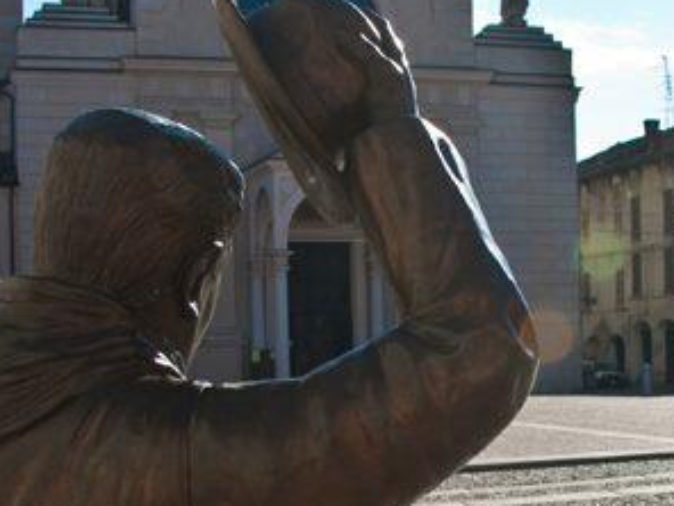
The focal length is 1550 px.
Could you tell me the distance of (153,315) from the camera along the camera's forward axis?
61.8 inches

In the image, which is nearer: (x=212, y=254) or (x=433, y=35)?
(x=212, y=254)

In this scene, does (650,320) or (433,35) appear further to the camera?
(650,320)

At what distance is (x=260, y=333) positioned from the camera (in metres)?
30.3

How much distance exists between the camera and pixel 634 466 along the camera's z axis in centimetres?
1574

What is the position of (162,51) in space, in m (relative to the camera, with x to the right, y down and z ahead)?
(-3.54, -4.13, 31.95)

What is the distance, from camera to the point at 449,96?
108 feet

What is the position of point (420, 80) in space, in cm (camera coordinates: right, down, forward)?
(170, -352, 3158)

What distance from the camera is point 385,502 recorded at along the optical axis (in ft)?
4.45

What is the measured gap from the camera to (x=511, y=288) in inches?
53.6

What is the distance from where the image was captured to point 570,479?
14.6 meters

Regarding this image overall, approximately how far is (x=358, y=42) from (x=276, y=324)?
28702mm

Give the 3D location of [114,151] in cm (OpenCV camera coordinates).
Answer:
(-21, -10, 153)

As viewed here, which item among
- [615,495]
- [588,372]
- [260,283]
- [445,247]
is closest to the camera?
[445,247]

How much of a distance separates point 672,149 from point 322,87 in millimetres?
51100

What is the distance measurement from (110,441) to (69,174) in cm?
28

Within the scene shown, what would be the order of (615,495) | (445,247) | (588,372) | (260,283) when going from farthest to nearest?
(588,372) > (260,283) > (615,495) > (445,247)

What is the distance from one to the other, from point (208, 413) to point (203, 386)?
0.23ft

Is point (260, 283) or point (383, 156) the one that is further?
point (260, 283)

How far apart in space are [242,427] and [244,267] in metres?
29.6

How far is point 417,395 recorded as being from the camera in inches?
51.9

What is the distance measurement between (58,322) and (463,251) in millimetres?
395

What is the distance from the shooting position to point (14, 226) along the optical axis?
30.4m
